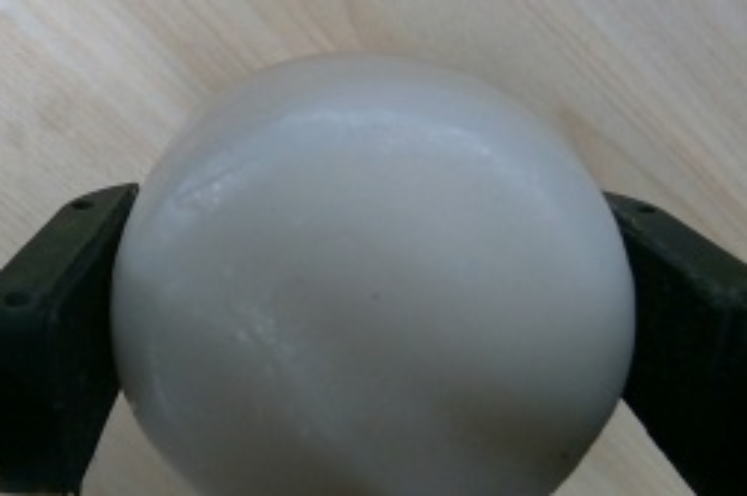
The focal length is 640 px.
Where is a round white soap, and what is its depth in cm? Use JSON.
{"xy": [376, 314], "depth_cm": 6.9}
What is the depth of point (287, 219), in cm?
6.8
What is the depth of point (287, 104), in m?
0.070
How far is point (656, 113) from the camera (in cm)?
14.3
